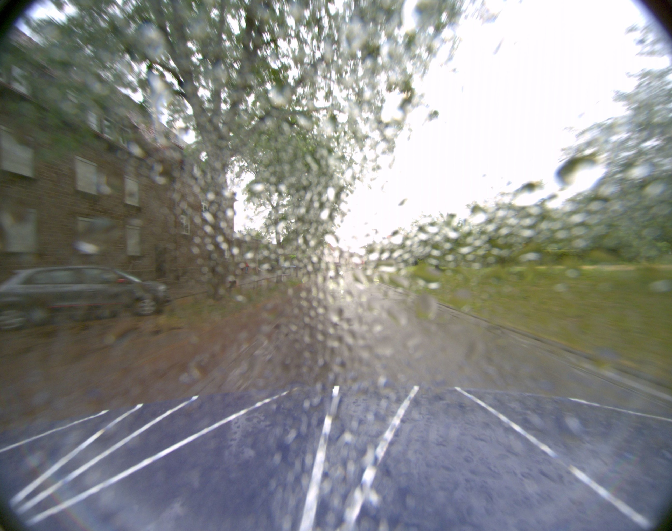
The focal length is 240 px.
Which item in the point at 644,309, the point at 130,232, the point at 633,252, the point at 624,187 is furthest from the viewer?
the point at 633,252

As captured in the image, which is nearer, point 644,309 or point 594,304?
point 644,309

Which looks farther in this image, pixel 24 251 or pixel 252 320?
pixel 24 251

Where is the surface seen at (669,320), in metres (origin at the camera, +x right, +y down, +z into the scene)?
(6.67, 1.05, 4.74)

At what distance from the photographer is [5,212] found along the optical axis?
9.47 metres

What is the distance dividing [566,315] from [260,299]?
10592 mm

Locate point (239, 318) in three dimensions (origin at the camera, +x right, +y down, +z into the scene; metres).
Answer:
(-3.07, 1.58, 7.38)

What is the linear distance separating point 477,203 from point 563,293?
7980mm

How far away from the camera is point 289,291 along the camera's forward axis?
604 inches

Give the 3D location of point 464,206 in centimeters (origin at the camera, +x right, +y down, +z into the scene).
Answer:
(806, -390, 1499)

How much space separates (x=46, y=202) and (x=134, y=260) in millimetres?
5235

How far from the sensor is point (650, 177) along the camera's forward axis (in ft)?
18.5

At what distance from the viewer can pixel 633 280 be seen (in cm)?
803

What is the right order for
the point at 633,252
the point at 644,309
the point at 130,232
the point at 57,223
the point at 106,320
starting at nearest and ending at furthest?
1. the point at 644,309
2. the point at 106,320
3. the point at 57,223
4. the point at 130,232
5. the point at 633,252

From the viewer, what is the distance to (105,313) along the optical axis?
649cm

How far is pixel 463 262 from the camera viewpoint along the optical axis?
26.4m

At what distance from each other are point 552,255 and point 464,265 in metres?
7.34

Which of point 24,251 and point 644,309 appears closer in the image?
point 644,309

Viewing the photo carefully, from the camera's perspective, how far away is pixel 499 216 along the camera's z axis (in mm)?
12048

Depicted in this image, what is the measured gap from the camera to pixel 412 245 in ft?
68.5

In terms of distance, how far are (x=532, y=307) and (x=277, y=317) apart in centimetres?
794

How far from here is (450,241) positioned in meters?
18.6

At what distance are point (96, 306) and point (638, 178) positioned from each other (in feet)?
47.3
